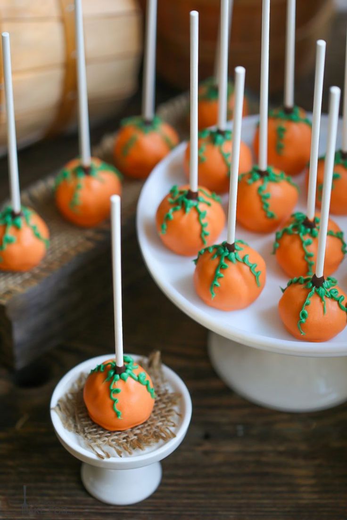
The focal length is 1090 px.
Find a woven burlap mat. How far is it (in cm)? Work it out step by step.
Pixel: (129, 436)
Endpoints: (64, 427), (177, 409)
Size in the image = sqrt((177 - 64)^2 + (427 - 409)^2) = 114 px
Physical size ≈ 6.5 cm
Depth = focal length * physical size / size in the image = 1090 * 6.5 / 114 = 62.1 cm
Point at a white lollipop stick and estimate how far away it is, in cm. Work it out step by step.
Pixel: (328, 177)
Endpoints: (318, 277), (336, 86)
Size in the image = sqrt((336 - 318)^2 + (277 - 86)^2) = 192 px
Physical size ≈ 10.2 cm
Depth = focal length * physical size / size in the image = 1090 * 10.2 / 192 = 57.9 cm
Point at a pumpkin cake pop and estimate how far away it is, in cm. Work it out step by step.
Pixel: (193, 200)
Endpoints: (189, 254), (195, 11)
Size in the image = sqrt((195 - 189)^2 + (254 - 11)^2) = 243 px
Physical size ≈ 15.0 cm
Depth = focal length * physical size / size in the image = 1090 * 15.0 / 243 = 67.3 cm
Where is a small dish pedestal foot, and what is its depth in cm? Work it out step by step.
Pixel: (121, 483)
Endpoints: (84, 483), (160, 483)
Size in the image = 160 - 84 = 76 px
Physical size ≈ 4.5 cm
Depth = focal length * physical size / size in the image = 1090 * 4.5 / 76 = 64.5 cm
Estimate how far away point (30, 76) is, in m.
0.799
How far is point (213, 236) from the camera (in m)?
0.681
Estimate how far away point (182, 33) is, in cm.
88.9
